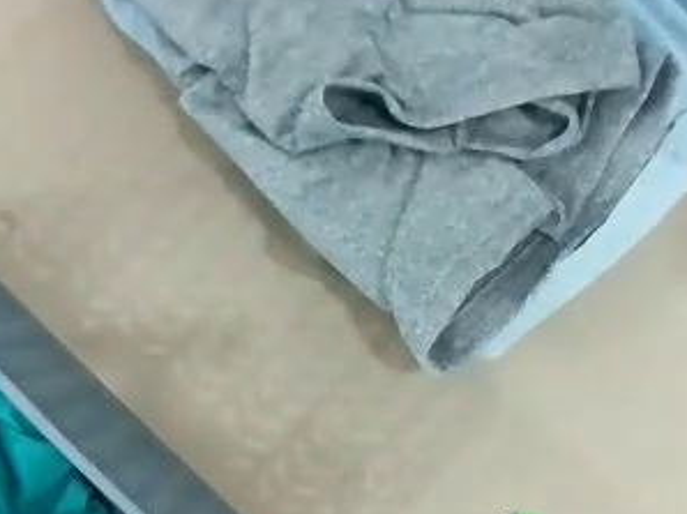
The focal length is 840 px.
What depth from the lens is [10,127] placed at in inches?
15.71

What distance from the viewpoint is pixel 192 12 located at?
0.343 meters

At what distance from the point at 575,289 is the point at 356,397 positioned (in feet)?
0.394

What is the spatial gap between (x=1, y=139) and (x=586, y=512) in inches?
14.42

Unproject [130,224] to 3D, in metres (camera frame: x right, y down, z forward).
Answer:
(-0.105, -0.016, 0.406)

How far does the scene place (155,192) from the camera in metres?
0.407

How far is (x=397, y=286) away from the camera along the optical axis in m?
0.345

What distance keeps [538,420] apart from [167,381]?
192mm

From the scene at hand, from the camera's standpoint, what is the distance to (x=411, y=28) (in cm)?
35.6

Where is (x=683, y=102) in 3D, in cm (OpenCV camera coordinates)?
(17.1, -7.5, 39.3)

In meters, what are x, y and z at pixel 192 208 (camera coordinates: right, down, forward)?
(-0.074, -0.024, 0.409)

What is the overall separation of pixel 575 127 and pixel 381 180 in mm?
89

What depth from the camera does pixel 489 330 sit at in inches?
14.42

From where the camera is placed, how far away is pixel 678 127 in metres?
0.388

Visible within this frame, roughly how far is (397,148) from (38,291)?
192mm

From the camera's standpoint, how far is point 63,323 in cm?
40.2

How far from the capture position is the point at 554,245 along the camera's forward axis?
365mm

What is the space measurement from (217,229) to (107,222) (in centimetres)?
5.6
